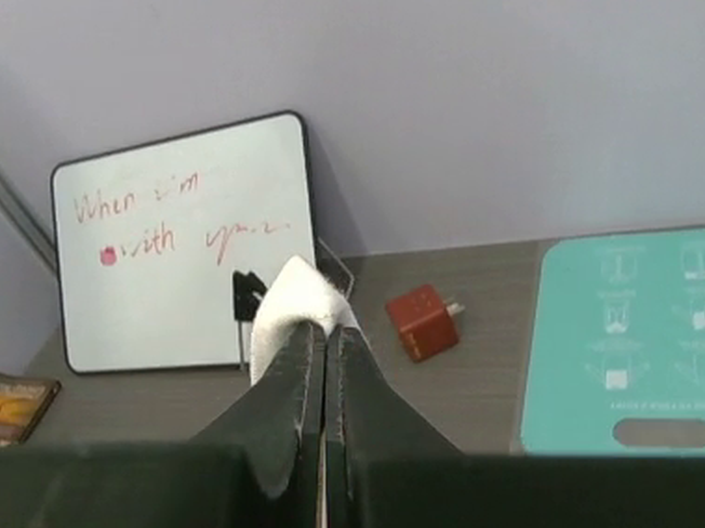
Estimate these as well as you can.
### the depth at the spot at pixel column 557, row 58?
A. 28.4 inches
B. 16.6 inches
A. 28.4 inches

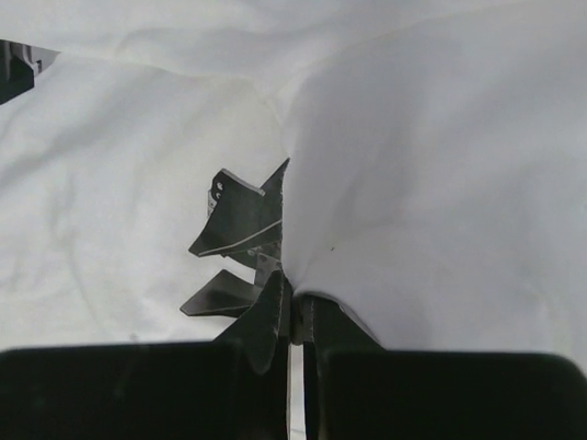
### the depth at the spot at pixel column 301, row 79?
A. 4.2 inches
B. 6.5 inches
B. 6.5 inches

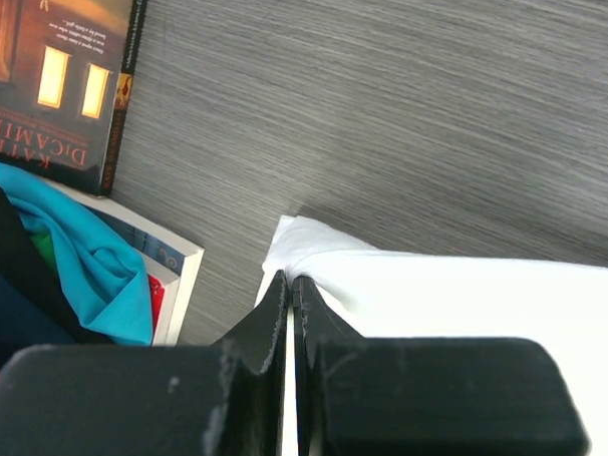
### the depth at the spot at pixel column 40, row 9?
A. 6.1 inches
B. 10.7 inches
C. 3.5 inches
B. 10.7 inches

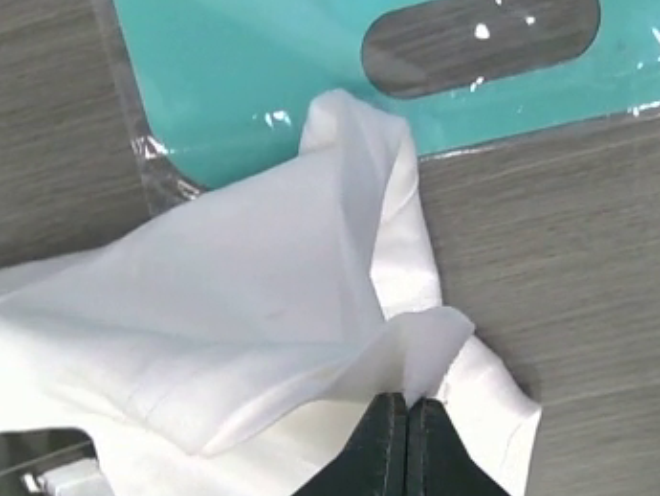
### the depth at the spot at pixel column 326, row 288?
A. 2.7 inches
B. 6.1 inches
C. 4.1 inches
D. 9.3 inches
D. 9.3 inches

